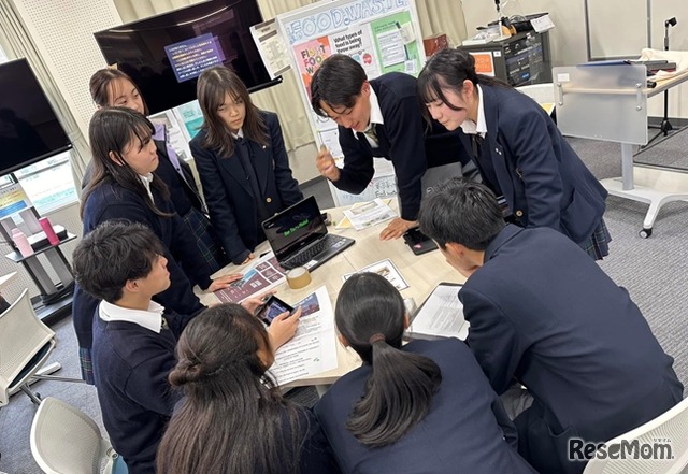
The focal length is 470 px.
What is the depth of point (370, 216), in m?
2.20
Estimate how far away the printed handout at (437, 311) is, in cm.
143.8
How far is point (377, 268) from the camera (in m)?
1.74
